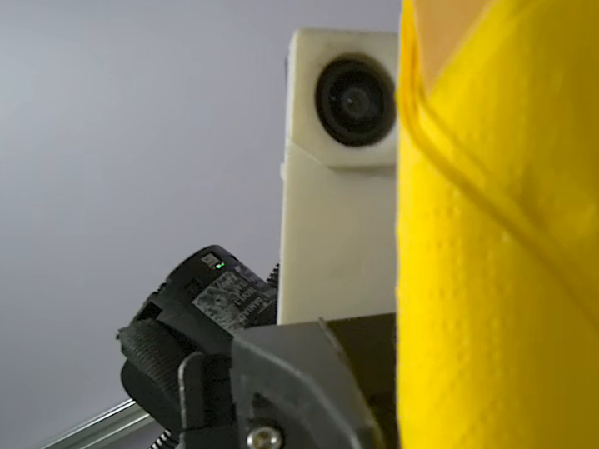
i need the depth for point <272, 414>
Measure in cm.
Roughly 13.5 cm

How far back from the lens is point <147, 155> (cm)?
Roughly 70.3 cm

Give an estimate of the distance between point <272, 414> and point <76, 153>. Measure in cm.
Roughly 61.8 cm

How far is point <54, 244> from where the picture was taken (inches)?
Roughly 28.1 in

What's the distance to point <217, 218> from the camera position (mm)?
Roughly 706 mm

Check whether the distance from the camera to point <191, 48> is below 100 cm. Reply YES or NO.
YES

